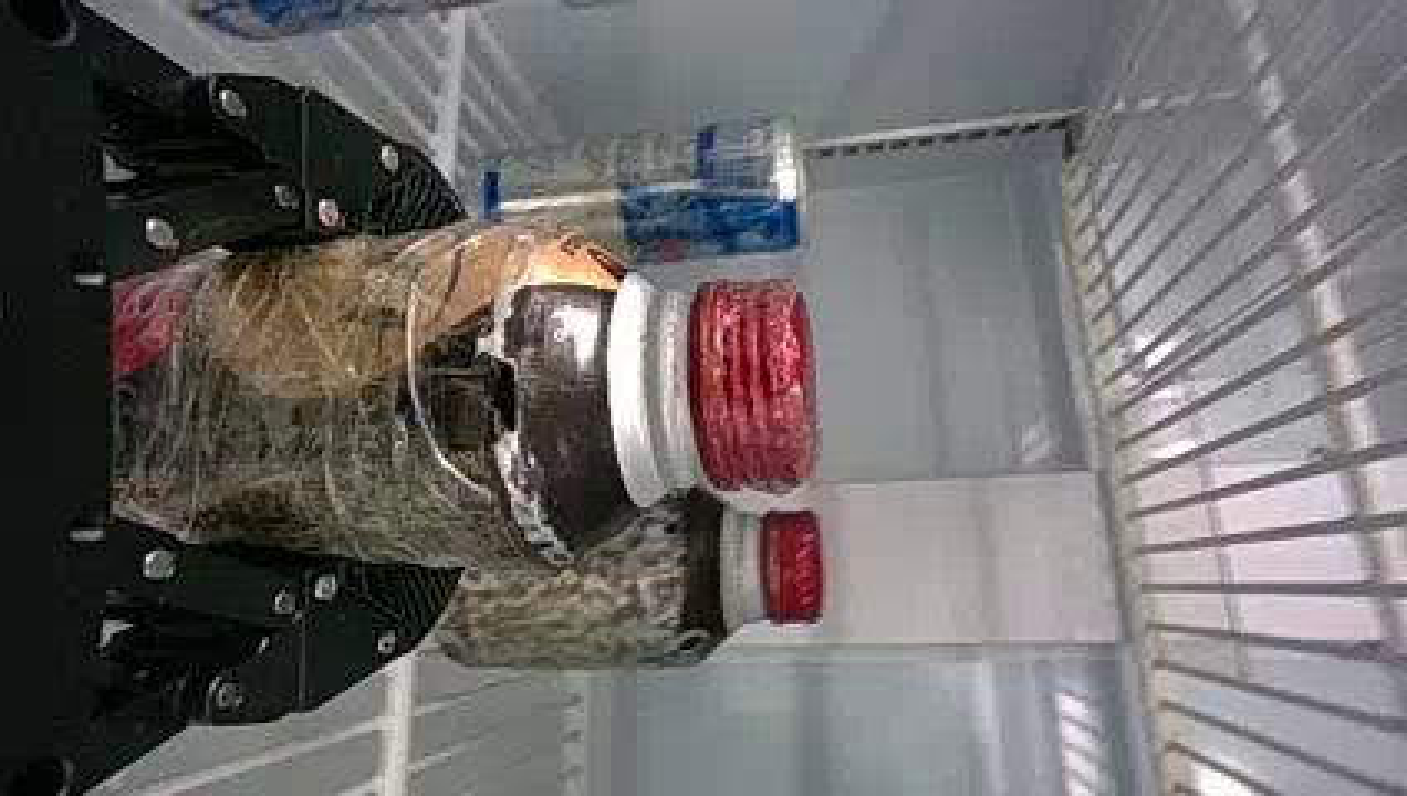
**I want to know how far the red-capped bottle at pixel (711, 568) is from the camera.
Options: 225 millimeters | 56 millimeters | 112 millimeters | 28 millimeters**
225 millimeters

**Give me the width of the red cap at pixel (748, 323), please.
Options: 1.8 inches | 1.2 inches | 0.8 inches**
0.8 inches

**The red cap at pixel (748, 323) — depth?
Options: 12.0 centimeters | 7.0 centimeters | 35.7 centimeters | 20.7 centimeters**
12.0 centimeters

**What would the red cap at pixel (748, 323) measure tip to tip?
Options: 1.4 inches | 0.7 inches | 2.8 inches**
1.4 inches

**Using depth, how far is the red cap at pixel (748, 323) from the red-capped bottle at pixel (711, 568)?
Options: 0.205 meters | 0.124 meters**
0.124 meters

